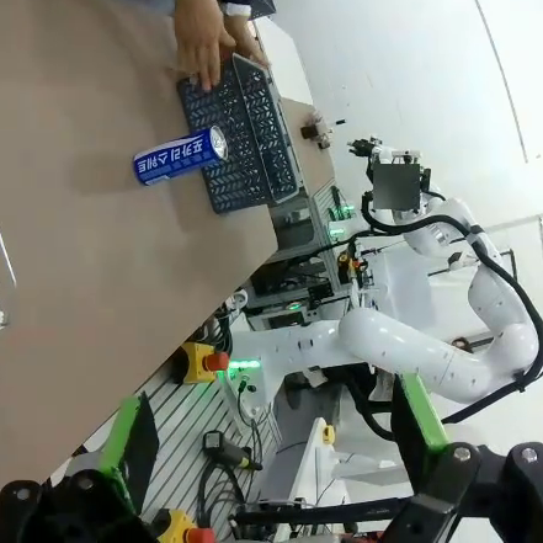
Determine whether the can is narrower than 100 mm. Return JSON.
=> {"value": true}
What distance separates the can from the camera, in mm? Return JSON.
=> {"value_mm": 597}
